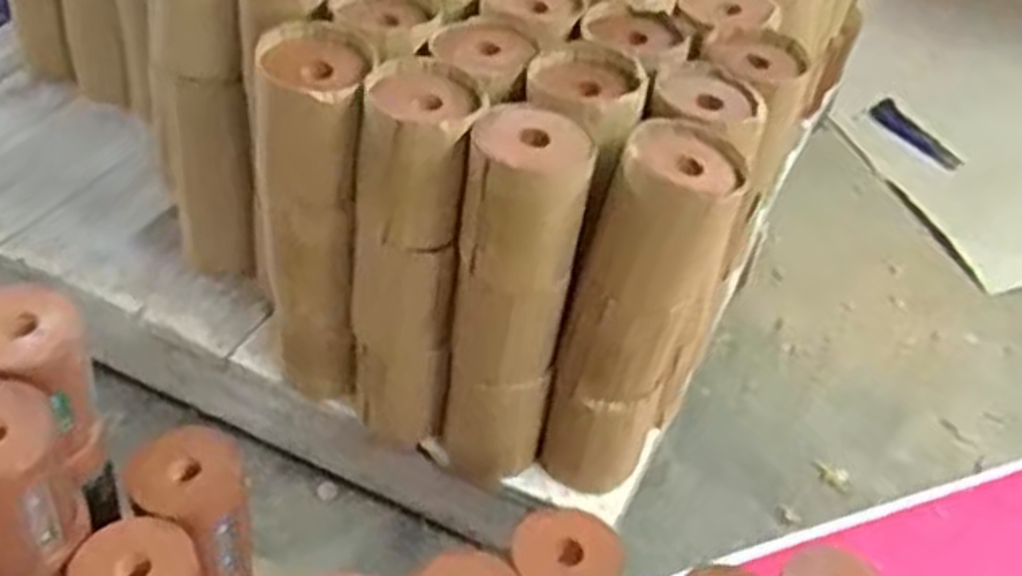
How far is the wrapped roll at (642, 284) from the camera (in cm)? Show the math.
Endpoints: (700, 125), (580, 490)
True size ≈ 29.3 cm
Size in pixels = √((700 − 580)² + (490 − 125)²) = 384 px
Focal length ≈ 1080 px
Distance = focal length × true size / size in pixels = 1080 × 29.3 / 384 = 82.4 cm
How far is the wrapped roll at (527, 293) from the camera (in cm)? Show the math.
Endpoints: (537, 106), (491, 483)
True size ≈ 29.2 cm
Size in pixels = √((537 − 491)² + (483 − 106)²) = 380 px
Distance = focal length × true size / size in pixels = 1080 × 29.2 / 380 = 83.0 cm
